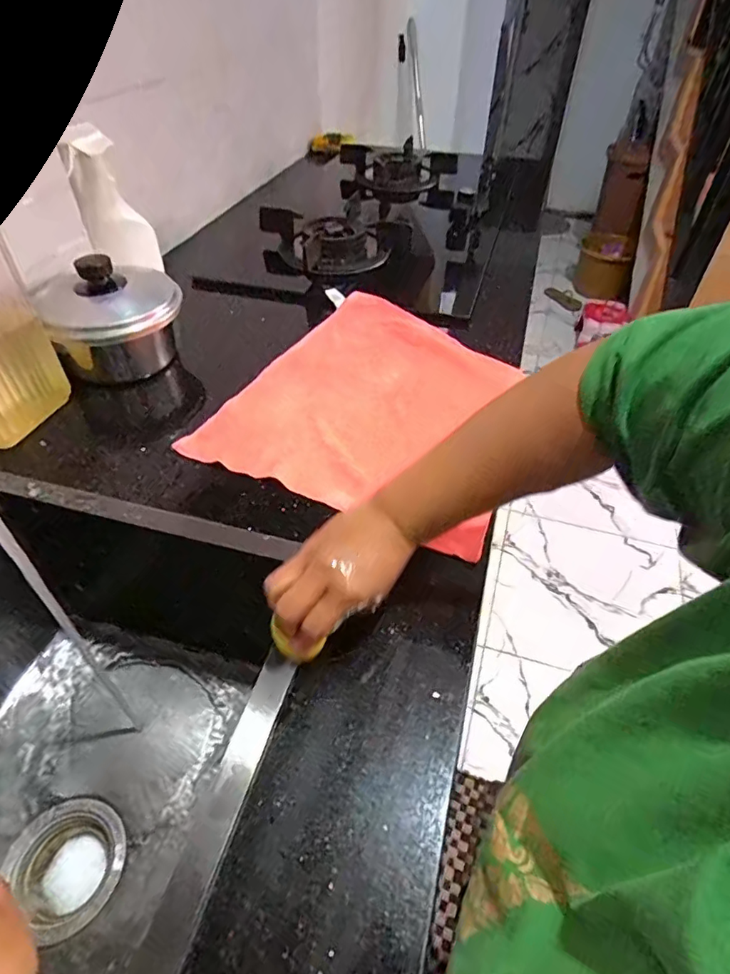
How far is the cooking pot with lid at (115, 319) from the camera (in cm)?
65.2
